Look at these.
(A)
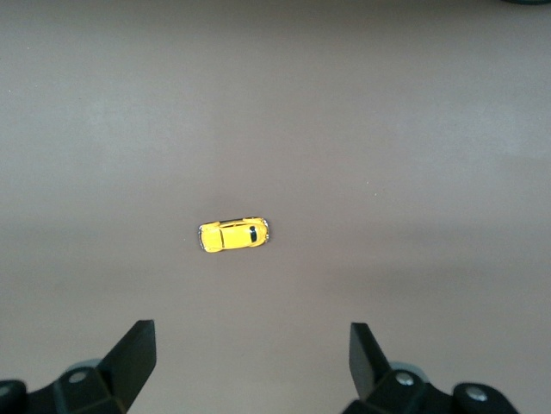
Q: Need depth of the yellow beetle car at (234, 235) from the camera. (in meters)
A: 0.514m.
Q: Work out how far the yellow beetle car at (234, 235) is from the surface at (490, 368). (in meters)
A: 0.497m.
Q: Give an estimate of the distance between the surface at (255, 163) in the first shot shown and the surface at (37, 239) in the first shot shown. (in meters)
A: 0.388m.
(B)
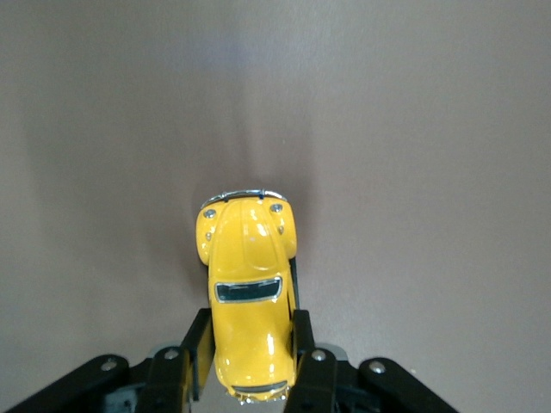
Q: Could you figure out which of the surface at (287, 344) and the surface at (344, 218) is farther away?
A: The surface at (344, 218).
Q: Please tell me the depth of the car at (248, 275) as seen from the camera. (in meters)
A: 0.136m.
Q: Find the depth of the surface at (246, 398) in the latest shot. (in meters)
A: 0.143m.
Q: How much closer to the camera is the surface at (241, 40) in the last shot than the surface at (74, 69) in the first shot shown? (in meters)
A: 0.362m.
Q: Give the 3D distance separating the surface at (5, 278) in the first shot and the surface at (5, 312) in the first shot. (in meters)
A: 0.061m.
